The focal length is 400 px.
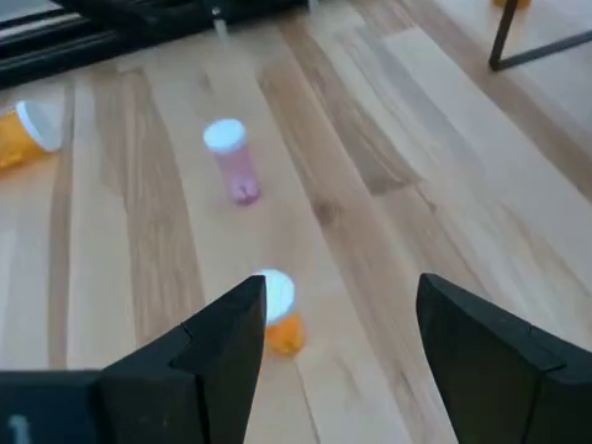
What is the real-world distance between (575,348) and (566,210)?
239mm

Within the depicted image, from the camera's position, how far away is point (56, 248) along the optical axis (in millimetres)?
298

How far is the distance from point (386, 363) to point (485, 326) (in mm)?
160

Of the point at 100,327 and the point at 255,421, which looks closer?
the point at 255,421

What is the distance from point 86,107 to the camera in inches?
15.48

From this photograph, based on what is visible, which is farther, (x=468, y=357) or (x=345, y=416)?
(x=345, y=416)

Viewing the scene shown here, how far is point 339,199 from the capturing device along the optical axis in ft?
0.95

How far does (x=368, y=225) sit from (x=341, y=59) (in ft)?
0.63

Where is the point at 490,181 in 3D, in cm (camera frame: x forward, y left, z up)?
(28.1, -13.9, 2.9)

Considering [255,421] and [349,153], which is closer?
[255,421]

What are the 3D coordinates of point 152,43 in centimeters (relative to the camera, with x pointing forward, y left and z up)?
(43.9, 15.7, 19.5)

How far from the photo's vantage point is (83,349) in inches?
9.82

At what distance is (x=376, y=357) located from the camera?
0.22 metres

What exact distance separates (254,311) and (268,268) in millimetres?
177

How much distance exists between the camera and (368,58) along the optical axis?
0.38 m

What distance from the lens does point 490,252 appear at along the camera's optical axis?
0.823ft

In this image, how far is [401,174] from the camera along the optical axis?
0.969ft
